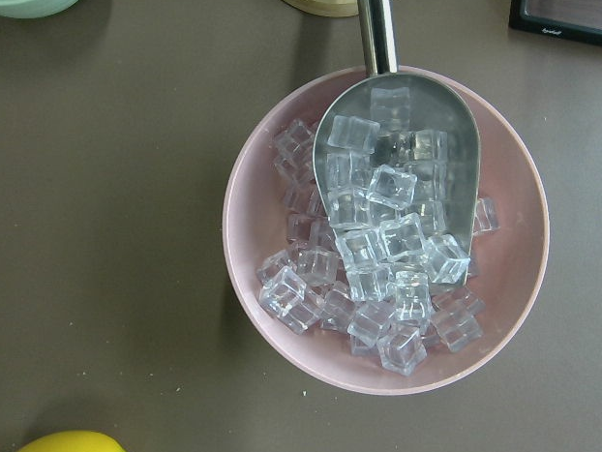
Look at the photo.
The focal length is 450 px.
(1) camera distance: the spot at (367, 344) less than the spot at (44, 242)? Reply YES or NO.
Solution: YES
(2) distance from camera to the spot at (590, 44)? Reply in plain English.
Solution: Looks like 39.0 cm.
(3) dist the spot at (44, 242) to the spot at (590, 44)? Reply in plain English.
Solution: Approximately 49.0 cm.
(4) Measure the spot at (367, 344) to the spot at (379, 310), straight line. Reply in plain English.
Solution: Approximately 2.6 cm.
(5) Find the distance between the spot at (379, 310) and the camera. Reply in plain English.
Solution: It's about 28.3 cm away.
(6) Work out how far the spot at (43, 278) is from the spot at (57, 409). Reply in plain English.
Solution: The distance is about 10.3 cm.
